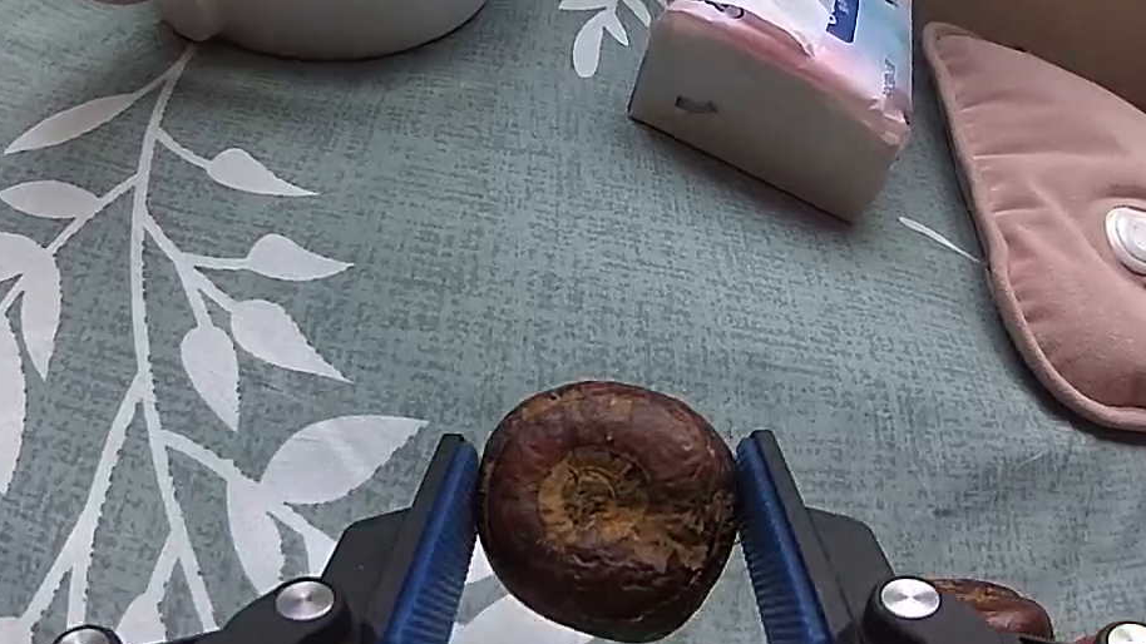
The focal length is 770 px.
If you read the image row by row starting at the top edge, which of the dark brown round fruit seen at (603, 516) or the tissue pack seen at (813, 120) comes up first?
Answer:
The tissue pack.
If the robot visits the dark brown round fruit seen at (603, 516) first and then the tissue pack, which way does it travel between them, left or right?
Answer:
Right.
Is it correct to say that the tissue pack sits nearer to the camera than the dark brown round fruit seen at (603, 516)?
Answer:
No.
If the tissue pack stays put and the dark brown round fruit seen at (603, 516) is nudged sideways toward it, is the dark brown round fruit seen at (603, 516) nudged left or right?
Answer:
Right.
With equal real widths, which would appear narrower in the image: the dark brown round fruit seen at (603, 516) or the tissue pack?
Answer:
The tissue pack.
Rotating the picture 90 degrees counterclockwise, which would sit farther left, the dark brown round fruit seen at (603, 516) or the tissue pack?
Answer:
The tissue pack.
